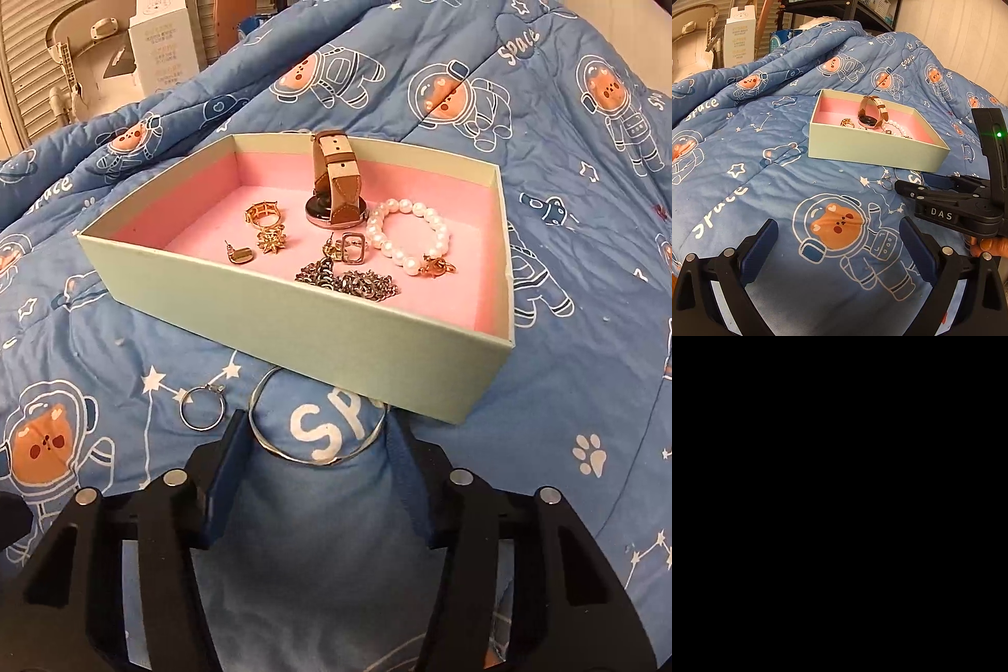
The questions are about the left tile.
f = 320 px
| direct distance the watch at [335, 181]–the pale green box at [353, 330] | 103 millimeters |
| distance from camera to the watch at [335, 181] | 156 millimeters |
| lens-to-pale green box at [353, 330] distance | 92 millimeters |
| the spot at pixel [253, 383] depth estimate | 125 millimeters |
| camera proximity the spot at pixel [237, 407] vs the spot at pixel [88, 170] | the spot at pixel [237, 407] |
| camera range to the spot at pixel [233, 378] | 126 millimeters |
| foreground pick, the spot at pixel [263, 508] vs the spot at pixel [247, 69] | the spot at pixel [263, 508] |
